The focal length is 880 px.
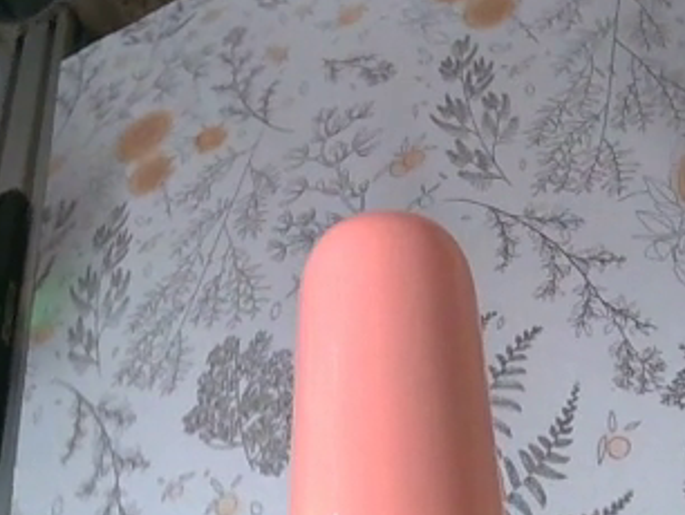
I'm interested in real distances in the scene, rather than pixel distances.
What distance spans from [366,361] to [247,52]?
0.463m

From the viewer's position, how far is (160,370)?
0.386m

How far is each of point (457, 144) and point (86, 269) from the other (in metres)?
0.203

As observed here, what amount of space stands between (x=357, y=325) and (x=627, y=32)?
1.135 ft

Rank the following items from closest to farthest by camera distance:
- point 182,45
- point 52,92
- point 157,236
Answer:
point 157,236 < point 182,45 < point 52,92

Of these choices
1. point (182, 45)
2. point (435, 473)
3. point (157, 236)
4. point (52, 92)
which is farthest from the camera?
point (52, 92)

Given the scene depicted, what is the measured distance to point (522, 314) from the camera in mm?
320

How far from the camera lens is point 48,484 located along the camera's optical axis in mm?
372

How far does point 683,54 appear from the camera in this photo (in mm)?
368

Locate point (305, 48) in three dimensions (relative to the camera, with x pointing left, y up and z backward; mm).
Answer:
(21, 119, -503)

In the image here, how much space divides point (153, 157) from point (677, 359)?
1.047 ft

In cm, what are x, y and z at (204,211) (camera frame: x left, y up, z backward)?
(6.9, 2.3, -44.6)

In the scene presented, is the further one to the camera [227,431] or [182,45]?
[182,45]

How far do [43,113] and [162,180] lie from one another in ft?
0.529

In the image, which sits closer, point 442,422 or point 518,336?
point 442,422

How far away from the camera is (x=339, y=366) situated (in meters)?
0.088

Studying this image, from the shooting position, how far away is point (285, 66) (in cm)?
50.0

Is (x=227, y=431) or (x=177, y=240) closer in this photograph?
(x=227, y=431)

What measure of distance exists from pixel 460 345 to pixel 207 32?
0.510m

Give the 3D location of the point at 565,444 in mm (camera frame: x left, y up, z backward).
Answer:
(-73, -61, -281)

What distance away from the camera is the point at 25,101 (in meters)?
0.613

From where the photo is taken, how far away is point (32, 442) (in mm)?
392

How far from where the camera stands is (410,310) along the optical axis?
0.090m
